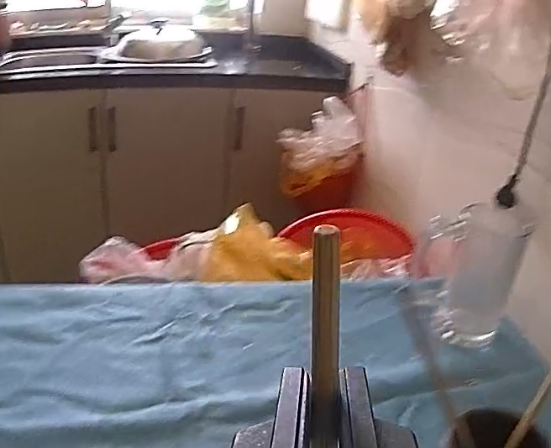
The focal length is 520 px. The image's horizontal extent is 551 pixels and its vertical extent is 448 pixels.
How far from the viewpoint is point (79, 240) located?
1545 millimetres

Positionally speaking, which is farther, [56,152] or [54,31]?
[54,31]

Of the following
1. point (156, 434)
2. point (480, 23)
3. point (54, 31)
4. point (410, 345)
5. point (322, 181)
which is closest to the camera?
point (156, 434)

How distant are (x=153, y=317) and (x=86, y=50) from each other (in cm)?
135.3

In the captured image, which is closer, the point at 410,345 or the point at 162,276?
the point at 410,345

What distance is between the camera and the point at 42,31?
1.737 m

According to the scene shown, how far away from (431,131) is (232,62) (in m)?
0.764

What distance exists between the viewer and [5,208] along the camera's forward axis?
1.443 meters

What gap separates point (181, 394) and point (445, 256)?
1.042ft

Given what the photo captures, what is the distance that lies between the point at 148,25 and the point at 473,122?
113.1 centimetres

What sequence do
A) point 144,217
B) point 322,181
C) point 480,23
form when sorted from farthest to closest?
1. point 144,217
2. point 322,181
3. point 480,23

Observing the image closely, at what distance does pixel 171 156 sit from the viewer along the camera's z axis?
4.891ft

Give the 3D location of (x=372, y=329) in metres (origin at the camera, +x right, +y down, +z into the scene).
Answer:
(0.111, 0.121, 0.579)

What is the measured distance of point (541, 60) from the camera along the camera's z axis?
654mm

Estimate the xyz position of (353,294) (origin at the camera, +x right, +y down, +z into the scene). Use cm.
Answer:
(9.7, 8.8, 63.9)

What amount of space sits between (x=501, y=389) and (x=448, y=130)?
23.64 inches

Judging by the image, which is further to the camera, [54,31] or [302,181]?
[54,31]

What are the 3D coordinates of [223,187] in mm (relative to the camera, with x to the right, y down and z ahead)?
(-160, -110, 1564)

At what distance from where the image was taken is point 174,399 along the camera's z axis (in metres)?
0.454

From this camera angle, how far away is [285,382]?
113mm

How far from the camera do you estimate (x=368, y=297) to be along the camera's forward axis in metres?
0.633

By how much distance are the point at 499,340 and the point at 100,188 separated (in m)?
1.237

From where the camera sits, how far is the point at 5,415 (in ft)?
1.316
